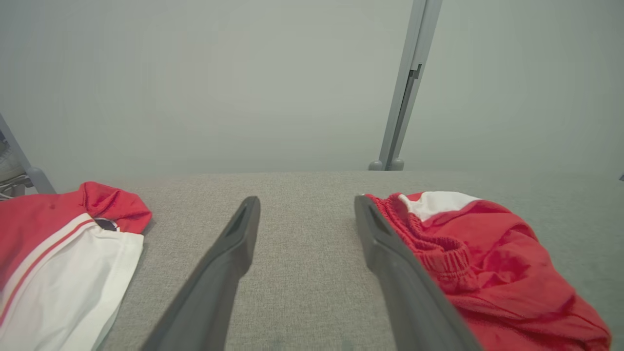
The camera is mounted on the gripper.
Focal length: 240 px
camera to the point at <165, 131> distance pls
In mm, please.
593mm.

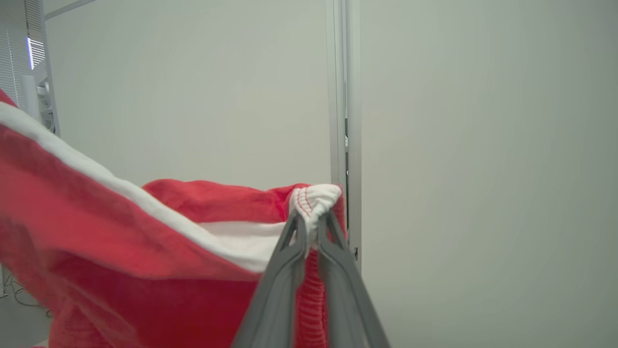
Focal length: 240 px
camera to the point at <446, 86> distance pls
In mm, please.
483mm.

